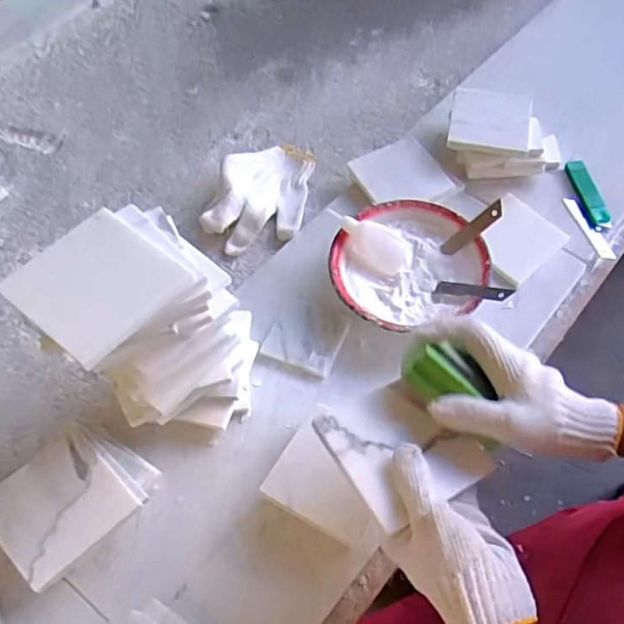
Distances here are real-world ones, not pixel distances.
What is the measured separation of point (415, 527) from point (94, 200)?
638 mm

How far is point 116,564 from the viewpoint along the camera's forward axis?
517 millimetres

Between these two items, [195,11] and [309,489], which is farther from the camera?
[195,11]

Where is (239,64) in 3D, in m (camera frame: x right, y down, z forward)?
(-0.098, -0.368, 0.940)

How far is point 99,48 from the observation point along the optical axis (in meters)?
0.999

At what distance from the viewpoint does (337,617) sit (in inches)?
18.75

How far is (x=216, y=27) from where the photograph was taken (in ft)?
3.291

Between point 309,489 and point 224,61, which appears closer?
point 309,489

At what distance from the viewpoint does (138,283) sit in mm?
446

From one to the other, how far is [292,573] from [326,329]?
10.22 inches

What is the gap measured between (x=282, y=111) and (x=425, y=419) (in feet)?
1.958

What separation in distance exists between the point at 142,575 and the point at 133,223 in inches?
12.28

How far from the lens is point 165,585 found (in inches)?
19.87

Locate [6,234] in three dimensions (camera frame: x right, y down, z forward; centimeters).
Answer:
(-37.0, -8.5, 78.2)

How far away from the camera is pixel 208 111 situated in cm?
87.6

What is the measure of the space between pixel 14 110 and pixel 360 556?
2.643ft

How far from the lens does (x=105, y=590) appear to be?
0.505 metres

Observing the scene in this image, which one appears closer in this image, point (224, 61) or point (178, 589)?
point (178, 589)

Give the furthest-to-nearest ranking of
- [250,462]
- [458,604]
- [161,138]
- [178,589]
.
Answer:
1. [161,138]
2. [250,462]
3. [178,589]
4. [458,604]

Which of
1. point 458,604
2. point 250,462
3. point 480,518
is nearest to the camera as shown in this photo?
point 458,604

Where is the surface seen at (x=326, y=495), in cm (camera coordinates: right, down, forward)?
(1.6, 16.7, 48.2)

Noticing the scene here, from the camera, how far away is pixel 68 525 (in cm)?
49.1

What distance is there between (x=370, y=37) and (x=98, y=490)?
0.792m
